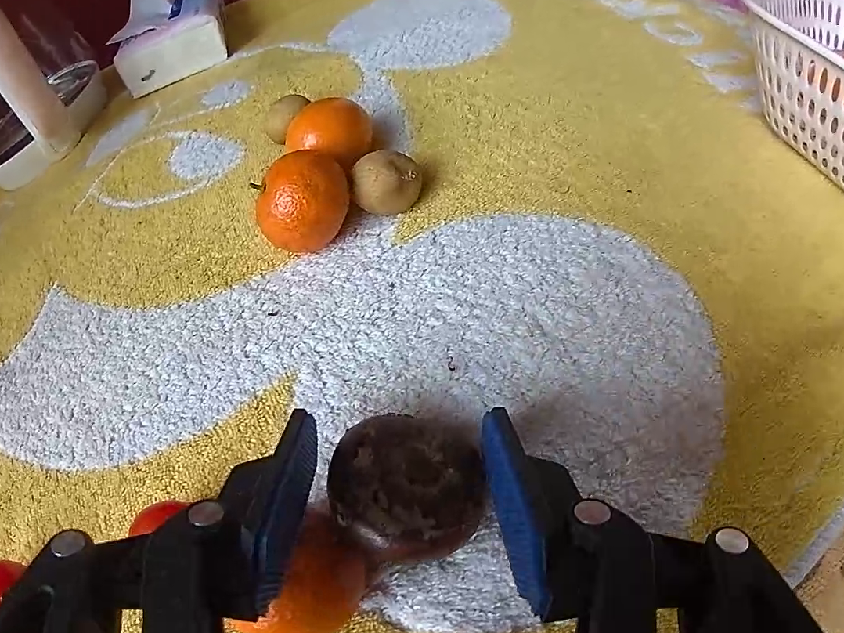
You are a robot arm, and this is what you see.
Question: If a depth image from this camera shows near things brighter, would the dark brown wrinkled fruit at (405, 479) appear darker than the orange at (301, 207)?
Answer: No.

Question: When painting this scene from back to front, would the dark brown wrinkled fruit at (405, 479) be painted after the orange at (301, 207)?
Answer: Yes.

Question: Placing a thin print of this photo face down on a lightbox and looking down through the paper, which side would the yellow towel at (614, 260) appear on: right or left?
Answer: Left.

